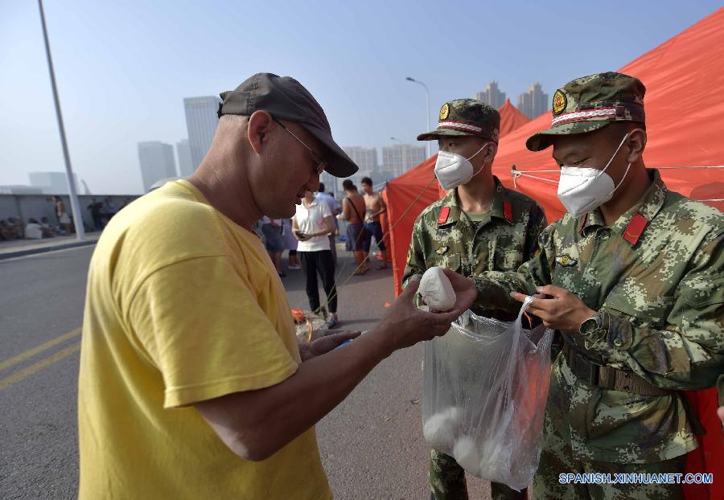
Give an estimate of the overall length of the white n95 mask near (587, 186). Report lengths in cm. ~17.6 cm
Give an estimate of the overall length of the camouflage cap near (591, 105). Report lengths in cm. ~27.8 cm
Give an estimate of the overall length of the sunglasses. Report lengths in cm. ~12.5 cm
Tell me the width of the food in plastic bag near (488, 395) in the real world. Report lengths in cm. ~30.8 cm
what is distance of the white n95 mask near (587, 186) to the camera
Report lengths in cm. ~101.9 cm
